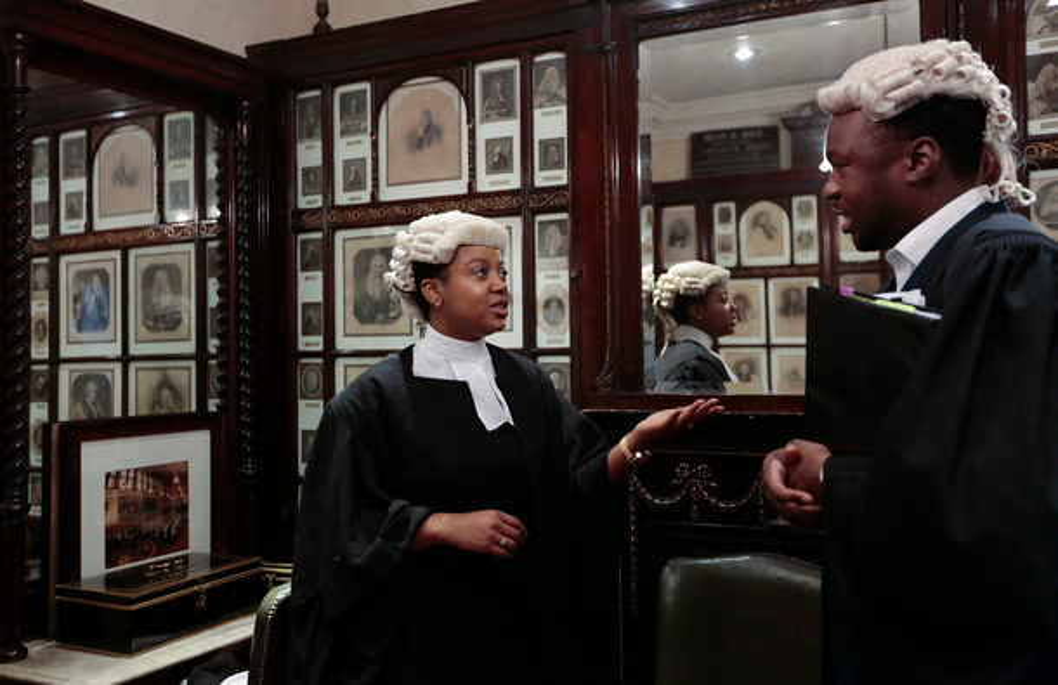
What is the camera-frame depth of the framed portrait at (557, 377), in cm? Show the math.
Opposite edges: (567, 355), (568, 399)
Actual span across the view ≈ 16.8 cm
Span in pixels = √((568 - 567)² + (399 - 355)²) = 44 px
Focal length ≈ 870 px
Depth = focal length · actual span / span in pixels = 870 · 16.8 / 44 = 332.2 cm
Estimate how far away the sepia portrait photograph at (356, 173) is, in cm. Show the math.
Opposite edges: (354, 158), (354, 191)
Actual span across the view ≈ 14.3 cm
Span in pixels = 191 - 158 = 33 px
Depth = focal length · actual span / span in pixels = 870 · 14.3 / 33 = 377.0 cm
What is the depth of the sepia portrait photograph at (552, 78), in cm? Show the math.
Opposite edges: (548, 57), (550, 107)
Actual span across the view ≈ 19.4 cm
Span in pixels = √((550 - 548)² + (107 - 57)²) = 50 px
Depth = focal length · actual span / span in pixels = 870 · 19.4 / 50 = 337.6 cm
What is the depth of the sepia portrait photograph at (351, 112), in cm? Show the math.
Opposite edges: (353, 89), (355, 136)
Actual span across the view ≈ 20.0 cm
Span in pixels = √((355 - 353)² + (136 - 89)²) = 47 px
Depth = focal length · actual span / span in pixels = 870 · 20.0 / 47 = 370.2 cm
